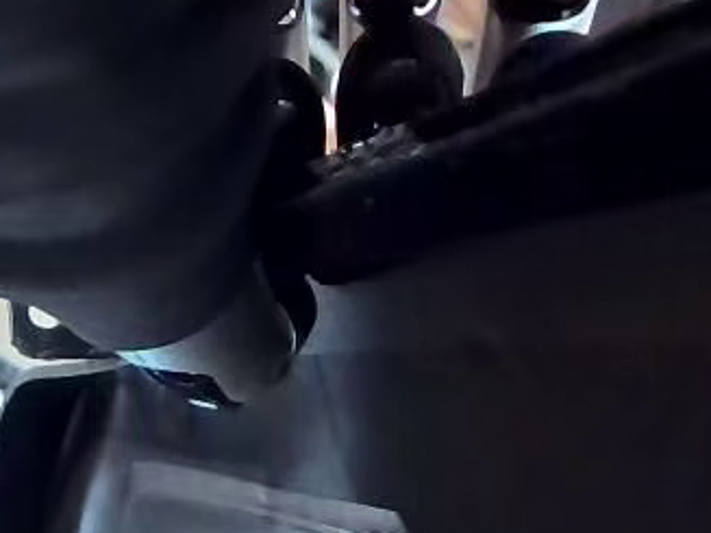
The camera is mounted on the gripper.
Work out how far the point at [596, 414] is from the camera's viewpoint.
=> It's 10 centimeters away.
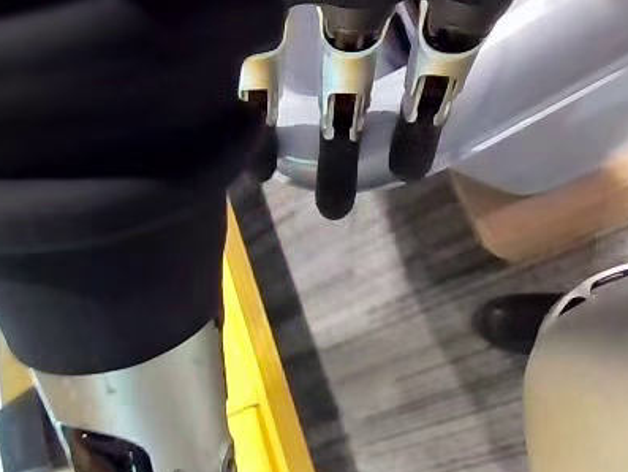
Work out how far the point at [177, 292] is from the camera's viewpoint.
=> It's 6 centimeters away.
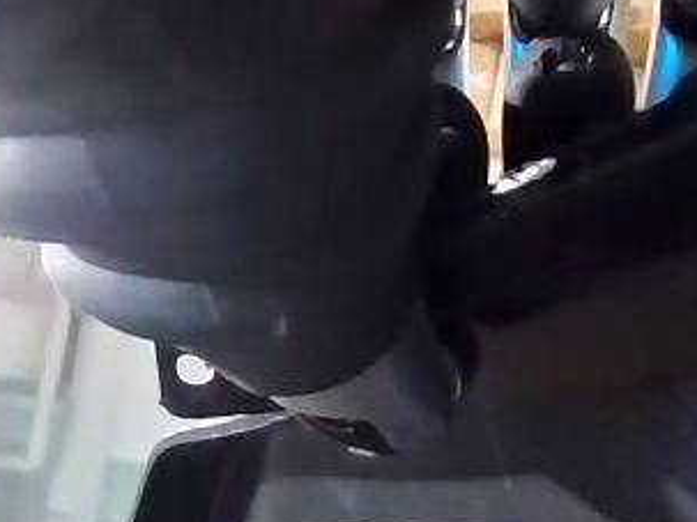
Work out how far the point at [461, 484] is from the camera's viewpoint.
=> It's 10 centimeters away.
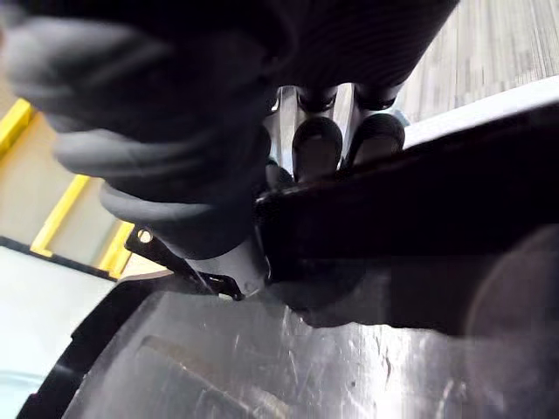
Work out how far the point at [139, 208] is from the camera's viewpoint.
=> It's 7 centimeters away.
